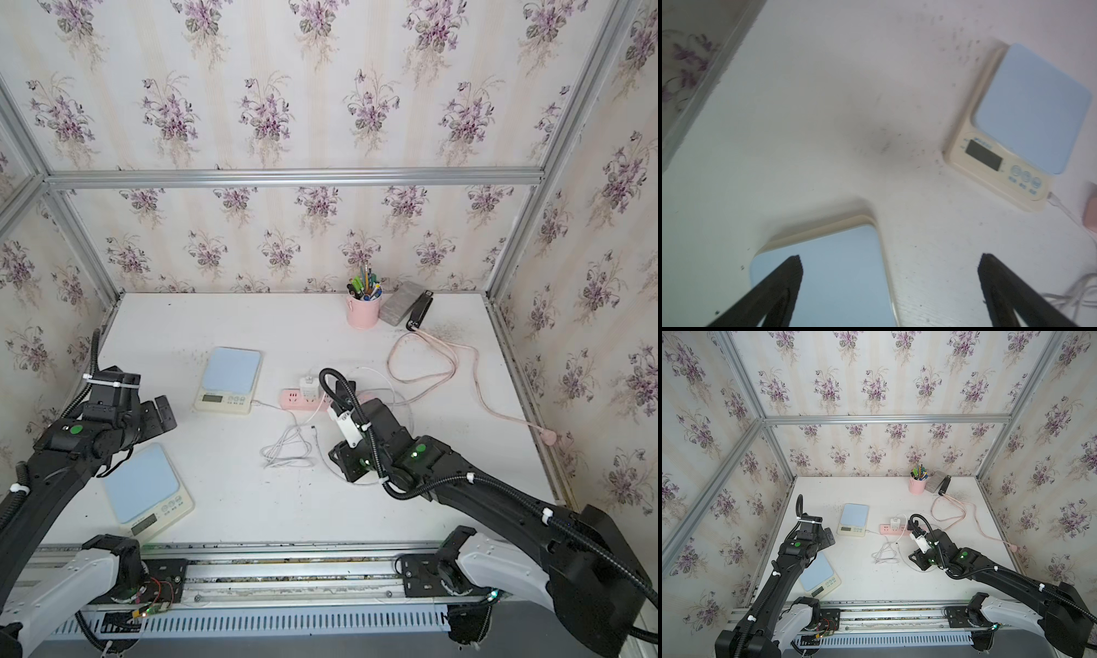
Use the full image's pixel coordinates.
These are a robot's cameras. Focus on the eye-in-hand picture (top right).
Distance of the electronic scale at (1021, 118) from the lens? 214 millimetres
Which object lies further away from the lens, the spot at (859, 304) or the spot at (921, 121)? the spot at (921, 121)
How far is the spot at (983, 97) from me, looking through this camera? 218 millimetres
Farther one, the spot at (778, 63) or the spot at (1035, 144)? the spot at (778, 63)
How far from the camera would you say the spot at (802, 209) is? 224 millimetres
